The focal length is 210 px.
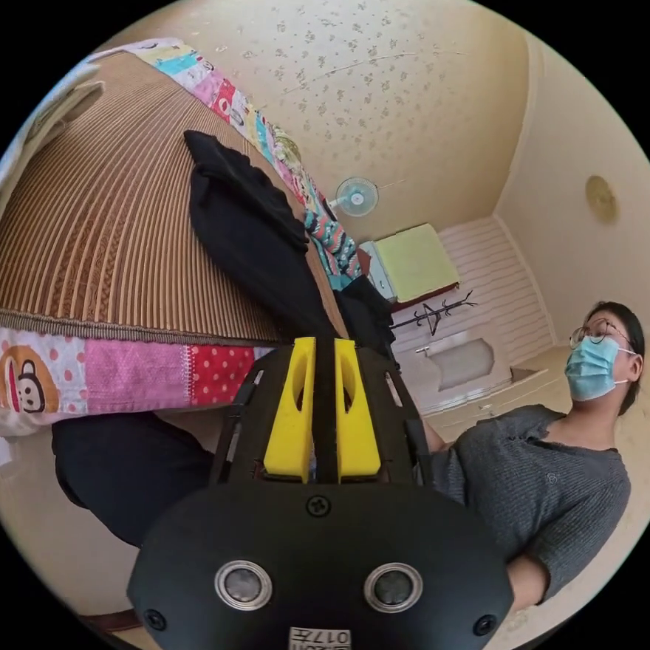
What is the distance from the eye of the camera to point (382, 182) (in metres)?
2.248

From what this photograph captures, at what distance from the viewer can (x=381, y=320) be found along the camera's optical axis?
1377mm

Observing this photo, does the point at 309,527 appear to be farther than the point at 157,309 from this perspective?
No

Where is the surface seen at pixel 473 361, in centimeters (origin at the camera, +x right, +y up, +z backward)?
(246.5, -56.0, -292.7)

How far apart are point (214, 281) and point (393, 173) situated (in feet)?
8.825

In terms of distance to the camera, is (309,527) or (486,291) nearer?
(309,527)

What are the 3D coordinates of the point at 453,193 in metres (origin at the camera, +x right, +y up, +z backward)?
(1.912, 2.035, -2.461)

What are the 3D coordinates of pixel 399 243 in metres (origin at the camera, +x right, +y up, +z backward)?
(1.210, 1.360, -3.206)

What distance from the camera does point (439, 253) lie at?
115.60 inches

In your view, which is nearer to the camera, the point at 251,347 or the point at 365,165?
the point at 251,347

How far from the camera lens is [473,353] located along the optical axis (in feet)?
9.652

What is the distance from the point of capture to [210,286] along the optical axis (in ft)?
1.140

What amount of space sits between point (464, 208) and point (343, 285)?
3.236 m

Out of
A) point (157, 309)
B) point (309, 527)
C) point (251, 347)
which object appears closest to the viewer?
point (309, 527)

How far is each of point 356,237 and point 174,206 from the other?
3.192 metres

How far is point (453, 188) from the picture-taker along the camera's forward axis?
236.9cm

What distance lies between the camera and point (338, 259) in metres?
1.257

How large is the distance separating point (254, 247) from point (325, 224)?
856 millimetres

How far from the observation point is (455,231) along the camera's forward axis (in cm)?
322.5

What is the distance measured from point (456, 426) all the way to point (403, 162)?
9.498 feet

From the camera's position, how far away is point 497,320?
280.6cm

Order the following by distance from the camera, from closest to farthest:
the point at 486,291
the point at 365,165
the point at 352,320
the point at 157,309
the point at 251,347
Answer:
1. the point at 157,309
2. the point at 251,347
3. the point at 352,320
4. the point at 365,165
5. the point at 486,291

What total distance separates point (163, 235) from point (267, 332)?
0.934 feet
